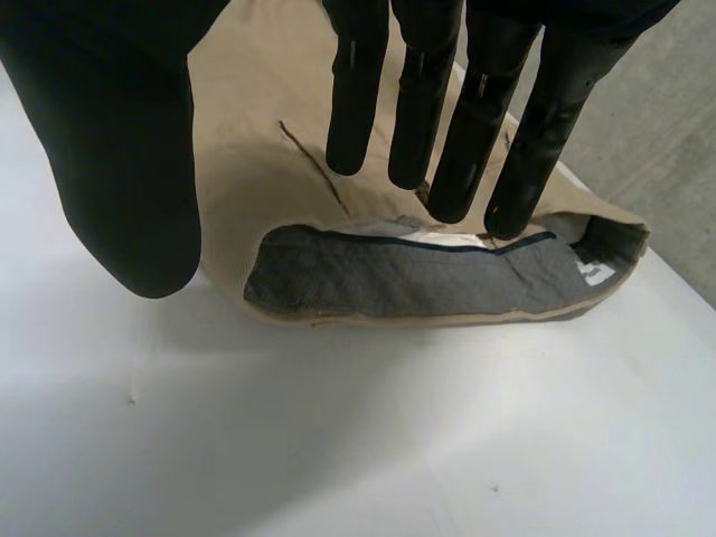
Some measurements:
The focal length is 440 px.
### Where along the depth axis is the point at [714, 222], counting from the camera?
51.0 cm.

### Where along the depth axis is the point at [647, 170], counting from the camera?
55.9 cm.

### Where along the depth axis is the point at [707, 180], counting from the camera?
51.4 cm.

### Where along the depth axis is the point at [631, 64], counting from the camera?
57.0 cm.

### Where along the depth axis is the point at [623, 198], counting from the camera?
58.0 cm.

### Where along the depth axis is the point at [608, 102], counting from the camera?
59.3 cm.

